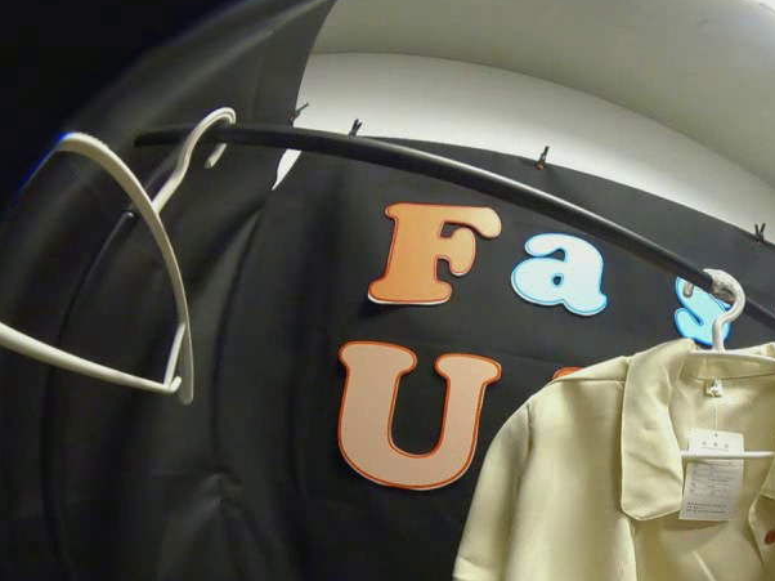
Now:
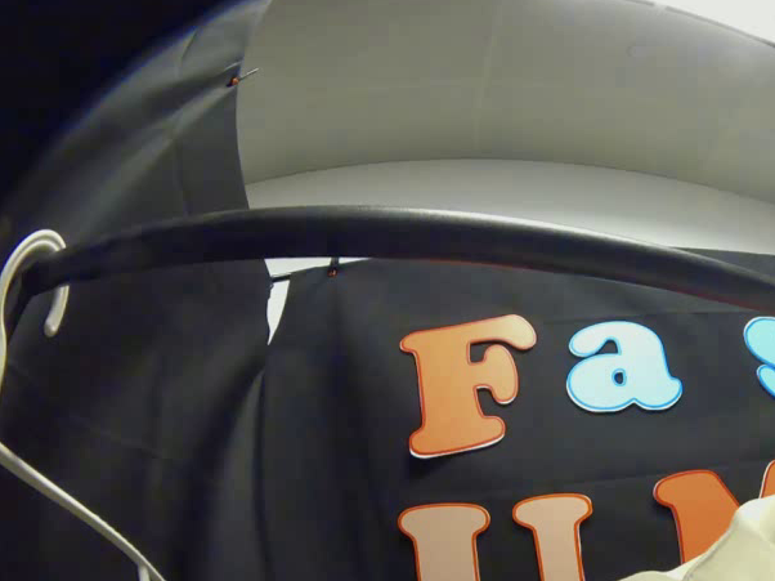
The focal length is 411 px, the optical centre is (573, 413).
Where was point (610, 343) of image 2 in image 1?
[560, 251]
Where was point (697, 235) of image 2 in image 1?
[679, 188]
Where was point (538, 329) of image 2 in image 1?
[505, 224]
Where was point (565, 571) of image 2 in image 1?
[464, 423]
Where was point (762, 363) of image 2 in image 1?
[682, 307]
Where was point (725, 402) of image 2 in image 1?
[639, 326]
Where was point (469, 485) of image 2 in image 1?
[407, 333]
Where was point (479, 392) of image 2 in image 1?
[439, 261]
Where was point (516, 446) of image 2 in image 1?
[455, 311]
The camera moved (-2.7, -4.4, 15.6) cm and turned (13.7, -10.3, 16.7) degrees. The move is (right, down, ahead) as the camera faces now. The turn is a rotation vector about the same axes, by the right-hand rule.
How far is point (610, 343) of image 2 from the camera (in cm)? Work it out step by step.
In image 1: (560, 251)
Lens distortion: too large to triangulate
Depth by eye ≈ 81.2 cm
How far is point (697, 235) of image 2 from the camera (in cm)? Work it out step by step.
In image 1: (679, 188)
Lens distortion: too large to triangulate
Depth by eye ≈ 152.8 cm
